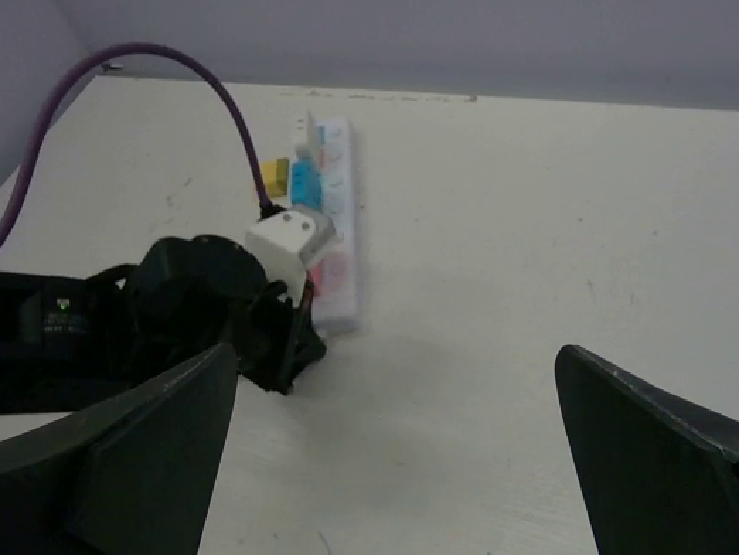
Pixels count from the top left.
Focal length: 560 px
I want to know how far the surface at (348, 149) is from the surface at (306, 108). 12 cm
what is distance between the surface at (450, 531) and the surface at (289, 10) 68 cm
From where this photo was taken, how far away is the surface at (348, 149)? 72 cm
What's the camera depth reading for the surface at (306, 108)? 79 cm
So how far away from us is the surface at (289, 10) in this picture? 77 cm
How distant is the surface at (466, 508) from the surface at (224, 463)? 23 cm
Which is the far one, the surface at (130, 387) or the surface at (224, 463)? The surface at (224, 463)
From the camera, how far is the surface at (450, 531)? 44 cm
